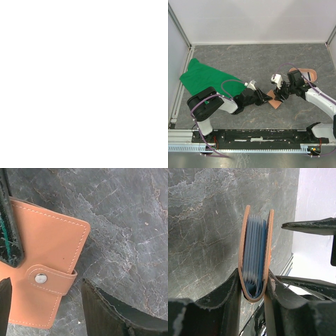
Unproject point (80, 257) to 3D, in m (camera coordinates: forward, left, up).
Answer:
(0.224, 0.004, -0.006)

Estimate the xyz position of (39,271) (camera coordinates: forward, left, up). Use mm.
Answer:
(154, 34, -15)

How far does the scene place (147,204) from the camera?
0.755 ft

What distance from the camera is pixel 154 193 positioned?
230 mm

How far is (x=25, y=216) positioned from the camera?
0.456ft

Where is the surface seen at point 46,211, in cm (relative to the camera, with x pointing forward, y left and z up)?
(14.2, 2.7, 2.8)

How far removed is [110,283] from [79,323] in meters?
0.06

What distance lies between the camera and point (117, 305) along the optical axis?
9.7 cm

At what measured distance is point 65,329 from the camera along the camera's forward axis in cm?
22.5

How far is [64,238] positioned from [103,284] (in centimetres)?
9.6

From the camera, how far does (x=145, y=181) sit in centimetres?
22.9

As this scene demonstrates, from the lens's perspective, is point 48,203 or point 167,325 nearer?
point 167,325

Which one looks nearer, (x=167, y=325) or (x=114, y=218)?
(x=167, y=325)

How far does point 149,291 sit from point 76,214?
11.4cm

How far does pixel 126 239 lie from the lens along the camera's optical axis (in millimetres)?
229

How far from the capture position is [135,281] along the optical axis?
232mm

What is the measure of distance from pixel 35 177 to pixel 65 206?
44 millimetres

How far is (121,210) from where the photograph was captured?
0.23 metres

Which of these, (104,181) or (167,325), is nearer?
(167,325)

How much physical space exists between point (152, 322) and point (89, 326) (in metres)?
0.06

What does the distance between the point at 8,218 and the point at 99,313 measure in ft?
0.27
